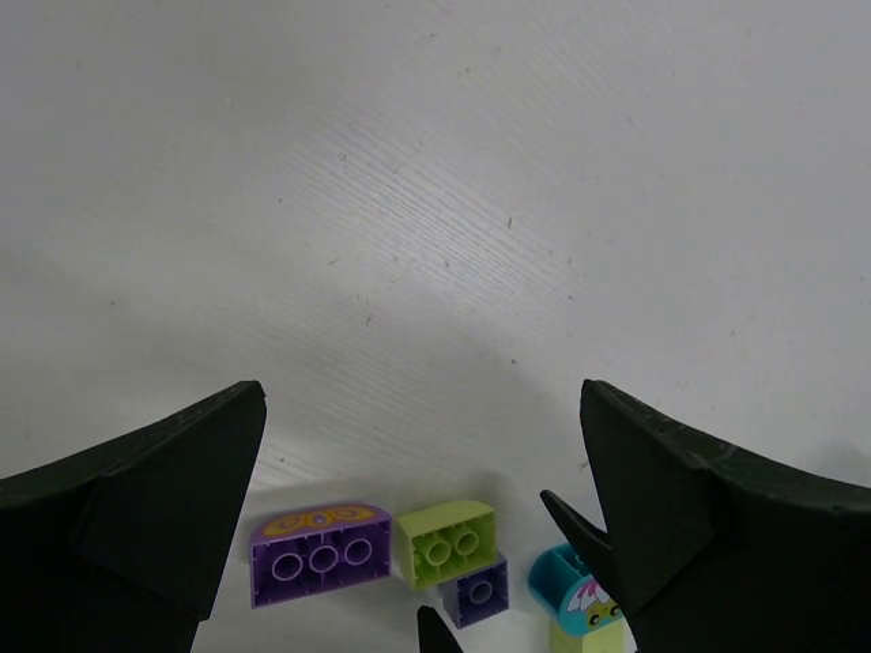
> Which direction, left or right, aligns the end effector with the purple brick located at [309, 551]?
left
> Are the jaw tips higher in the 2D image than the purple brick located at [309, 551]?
yes
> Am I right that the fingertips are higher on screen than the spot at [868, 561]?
yes
